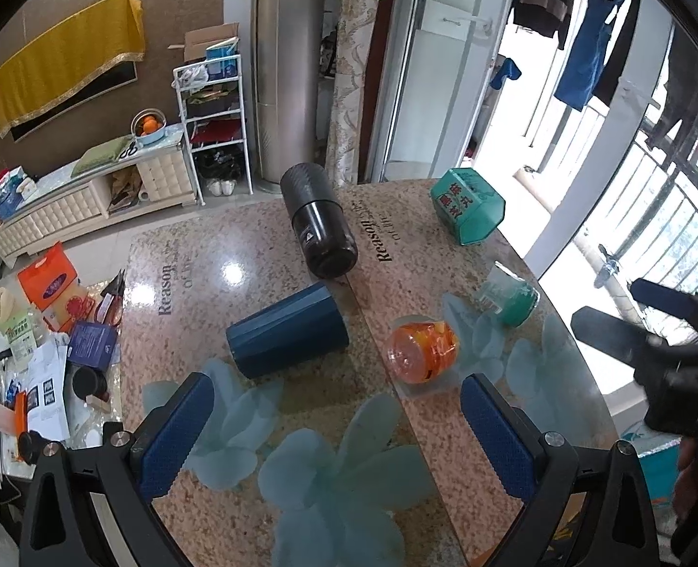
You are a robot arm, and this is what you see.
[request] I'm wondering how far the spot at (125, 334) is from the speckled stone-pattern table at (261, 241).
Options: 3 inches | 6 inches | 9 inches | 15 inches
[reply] 9 inches
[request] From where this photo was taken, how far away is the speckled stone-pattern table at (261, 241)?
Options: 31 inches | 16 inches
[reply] 16 inches
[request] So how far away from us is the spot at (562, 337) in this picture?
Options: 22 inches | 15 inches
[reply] 15 inches
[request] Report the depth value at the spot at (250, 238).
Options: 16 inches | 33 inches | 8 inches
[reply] 16 inches
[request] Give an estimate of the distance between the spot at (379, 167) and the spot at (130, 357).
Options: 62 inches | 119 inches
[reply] 62 inches
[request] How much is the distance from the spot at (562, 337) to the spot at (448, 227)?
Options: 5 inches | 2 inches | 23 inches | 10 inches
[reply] 10 inches
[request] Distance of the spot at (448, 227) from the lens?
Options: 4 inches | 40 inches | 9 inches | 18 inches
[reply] 18 inches
